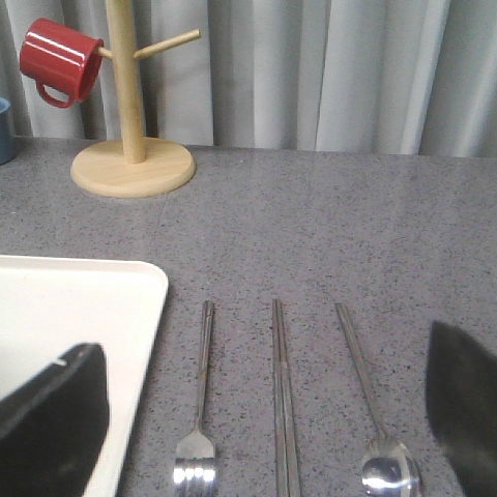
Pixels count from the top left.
[request] how much sideways and how much vertical for the gripper to target the spoon located at (389, 468)
A: 8 cm to the right, 18 cm up
B: 8 cm to the left, 18 cm up
C: 8 cm to the left, 18 cm down
D: 8 cm to the right, 18 cm down
[reply] D
[request] How far must I push the gripper forward so the fingertips line up with the fork located at (194, 475)?
A: 29 cm
B: 3 cm
C: 7 cm
D: 14 cm
[reply] D
[request] Distance the end effector must still advance to come level with the spoon located at (389, 468)?
A: 15 cm
B: 31 cm
[reply] A
[request] How far up or down in the gripper frame must the TCP shift to be aligned with the fork located at (194, 475)?
A: 17 cm up
B: 17 cm down
[reply] B
[request] I need to know whether the tray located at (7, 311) is less than 90 cm from the hand's fingertips.
A: Yes
B: No
[reply] A
[request] How far is the fork located at (194, 475) displaced sideways from the gripper fingers?
A: 4 cm to the right
B: 4 cm to the left
[reply] B
